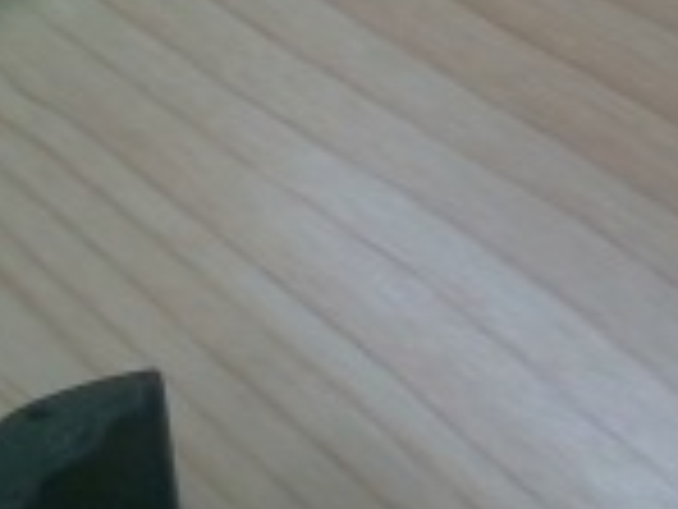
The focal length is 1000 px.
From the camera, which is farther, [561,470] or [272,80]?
[272,80]

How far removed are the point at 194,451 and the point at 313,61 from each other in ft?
0.176

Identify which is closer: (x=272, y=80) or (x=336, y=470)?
(x=336, y=470)

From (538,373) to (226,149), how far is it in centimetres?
5.0

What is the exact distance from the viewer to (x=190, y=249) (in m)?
0.125

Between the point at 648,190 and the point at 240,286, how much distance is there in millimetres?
49

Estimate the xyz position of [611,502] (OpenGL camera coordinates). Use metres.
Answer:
(0.027, -0.025, -0.097)

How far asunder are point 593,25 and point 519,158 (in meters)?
0.023

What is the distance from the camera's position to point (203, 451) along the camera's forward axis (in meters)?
0.111

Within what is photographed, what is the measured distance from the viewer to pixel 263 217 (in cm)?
12.5

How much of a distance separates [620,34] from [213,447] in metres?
0.072

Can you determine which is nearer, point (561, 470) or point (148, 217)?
point (561, 470)

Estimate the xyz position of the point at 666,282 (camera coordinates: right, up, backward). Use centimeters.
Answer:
(3.7, -0.3, -10.8)

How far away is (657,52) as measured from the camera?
0.409 ft

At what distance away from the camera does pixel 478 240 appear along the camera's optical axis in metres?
0.117

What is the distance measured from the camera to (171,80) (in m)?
0.140

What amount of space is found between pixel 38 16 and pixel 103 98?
0.062 feet

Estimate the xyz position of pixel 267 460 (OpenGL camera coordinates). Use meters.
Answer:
(-0.007, -0.022, -0.109)

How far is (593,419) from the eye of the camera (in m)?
0.102

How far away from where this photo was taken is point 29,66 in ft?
0.482

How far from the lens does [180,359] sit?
0.118 metres
